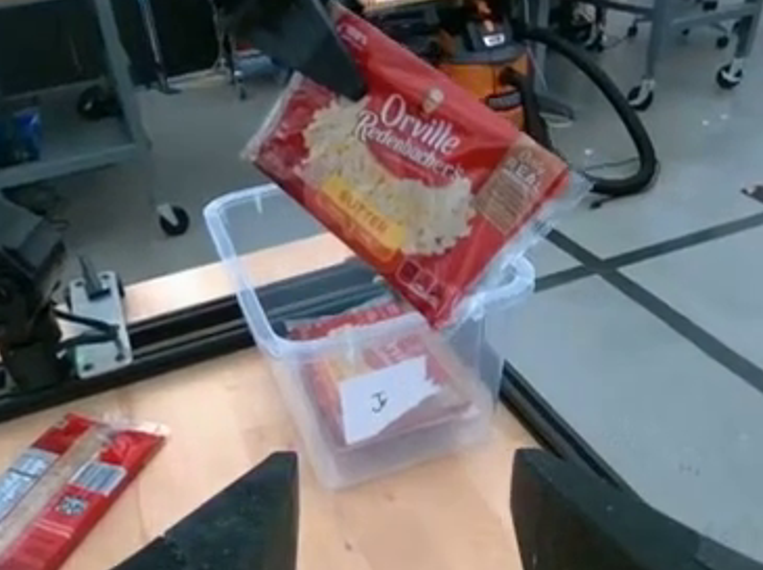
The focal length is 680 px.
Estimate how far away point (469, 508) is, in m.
0.47
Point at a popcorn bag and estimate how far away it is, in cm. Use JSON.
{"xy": [440, 191], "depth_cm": 35.7}
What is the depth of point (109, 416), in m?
0.60
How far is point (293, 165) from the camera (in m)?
0.40
